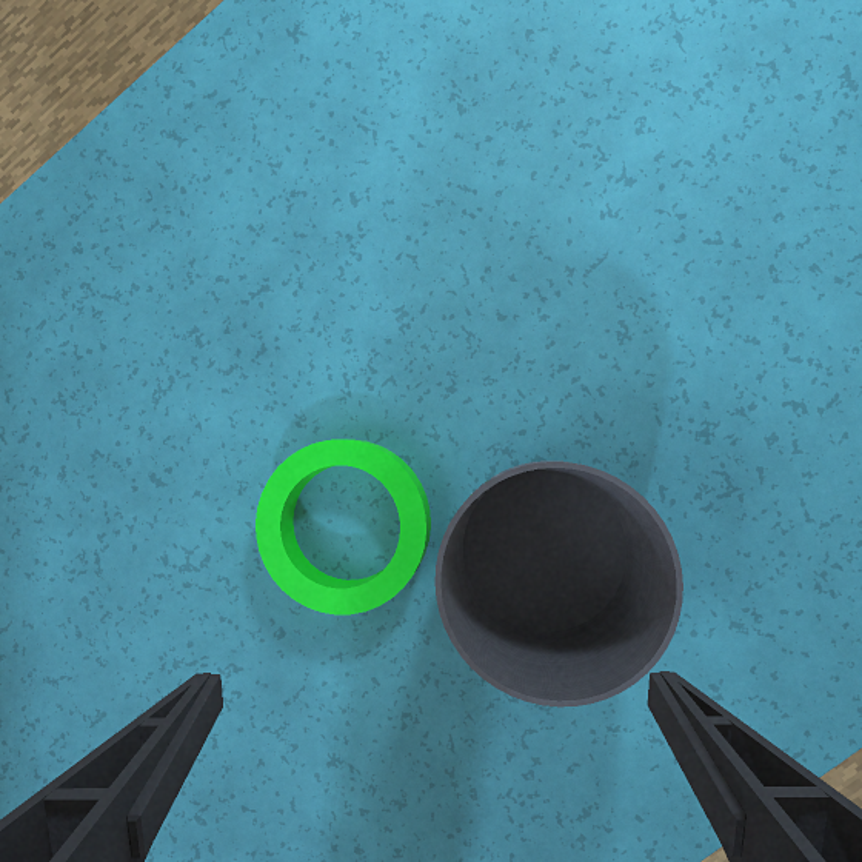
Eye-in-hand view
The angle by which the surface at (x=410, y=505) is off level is 0°.
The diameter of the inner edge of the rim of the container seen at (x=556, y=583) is 111 millimetres.
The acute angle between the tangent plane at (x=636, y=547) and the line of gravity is 5°.
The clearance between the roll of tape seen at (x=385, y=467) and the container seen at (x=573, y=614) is 17 millimetres.
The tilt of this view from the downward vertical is 7°.
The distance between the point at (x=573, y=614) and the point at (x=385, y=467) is 149 millimetres.
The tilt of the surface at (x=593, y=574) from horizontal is 0°.
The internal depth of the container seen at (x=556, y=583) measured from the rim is 92 millimetres.
